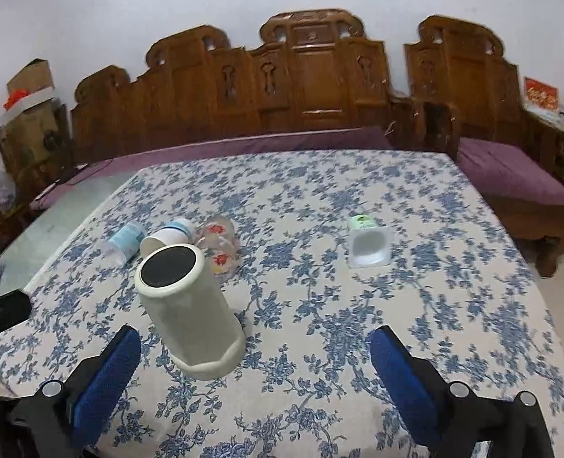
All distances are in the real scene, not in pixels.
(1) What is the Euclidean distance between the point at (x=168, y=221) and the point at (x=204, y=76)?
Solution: 116cm
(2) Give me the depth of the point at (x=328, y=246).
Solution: 44cm
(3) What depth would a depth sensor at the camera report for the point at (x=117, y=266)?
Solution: 46cm
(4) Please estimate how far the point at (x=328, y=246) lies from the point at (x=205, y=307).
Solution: 25cm
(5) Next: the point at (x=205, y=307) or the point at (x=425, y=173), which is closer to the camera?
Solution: the point at (x=205, y=307)
